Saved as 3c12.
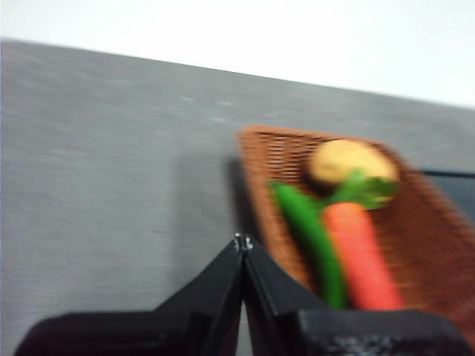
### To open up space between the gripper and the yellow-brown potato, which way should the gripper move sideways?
left

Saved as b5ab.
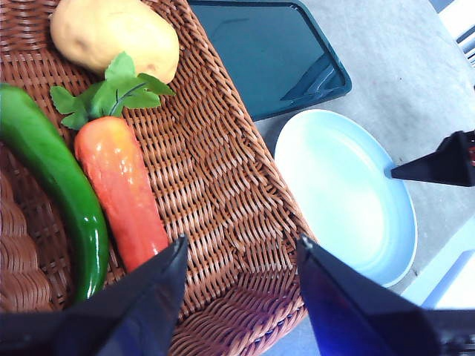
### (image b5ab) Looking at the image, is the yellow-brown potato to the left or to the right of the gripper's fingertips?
left

